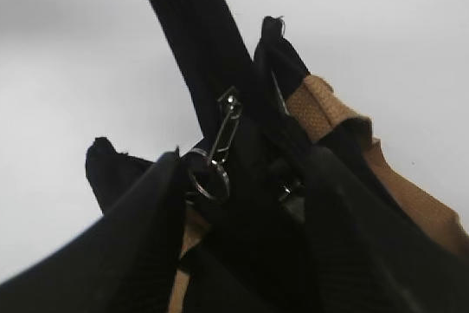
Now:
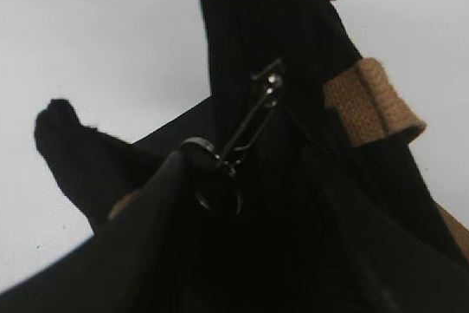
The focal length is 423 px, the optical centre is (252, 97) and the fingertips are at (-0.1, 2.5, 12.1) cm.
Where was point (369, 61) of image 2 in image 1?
[311, 77]
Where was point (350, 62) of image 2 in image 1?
[300, 80]
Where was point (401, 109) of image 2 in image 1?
[338, 108]
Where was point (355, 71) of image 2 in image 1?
[304, 86]
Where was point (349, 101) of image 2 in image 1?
[305, 109]
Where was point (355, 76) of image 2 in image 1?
[305, 90]
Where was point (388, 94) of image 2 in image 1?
[327, 99]
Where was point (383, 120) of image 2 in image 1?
[328, 118]
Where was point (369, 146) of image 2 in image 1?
[323, 140]
